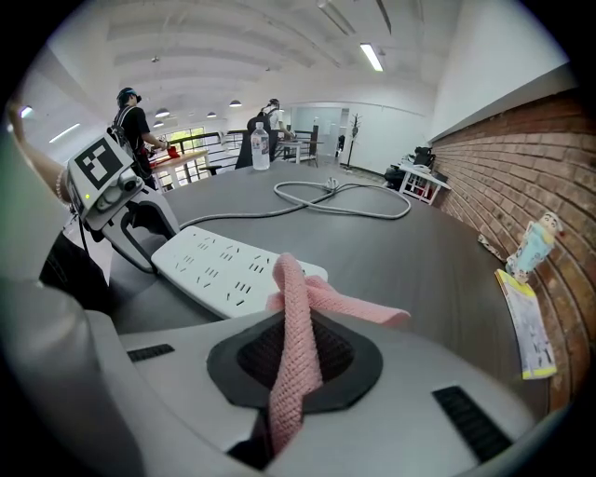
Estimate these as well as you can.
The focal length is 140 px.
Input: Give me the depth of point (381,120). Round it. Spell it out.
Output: three hundred thirty-five centimetres
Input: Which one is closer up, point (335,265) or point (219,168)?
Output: point (335,265)
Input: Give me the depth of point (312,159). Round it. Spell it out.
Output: four hundred eighty-eight centimetres
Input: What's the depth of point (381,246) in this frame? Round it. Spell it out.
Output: twenty-three centimetres
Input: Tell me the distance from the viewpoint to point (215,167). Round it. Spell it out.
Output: one hundred twenty-five centimetres
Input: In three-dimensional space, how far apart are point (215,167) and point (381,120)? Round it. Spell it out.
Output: five hundred nine centimetres
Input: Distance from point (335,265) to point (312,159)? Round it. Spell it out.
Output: five hundred fifty-six centimetres
